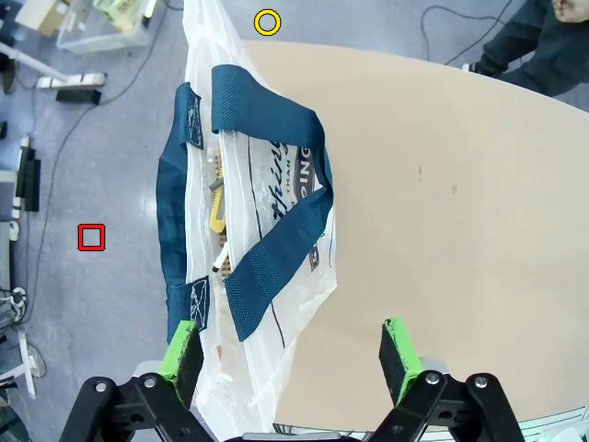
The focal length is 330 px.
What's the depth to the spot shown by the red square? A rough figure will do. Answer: approximately 1.4 metres
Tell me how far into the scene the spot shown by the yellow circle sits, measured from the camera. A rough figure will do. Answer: approximately 1.3 metres
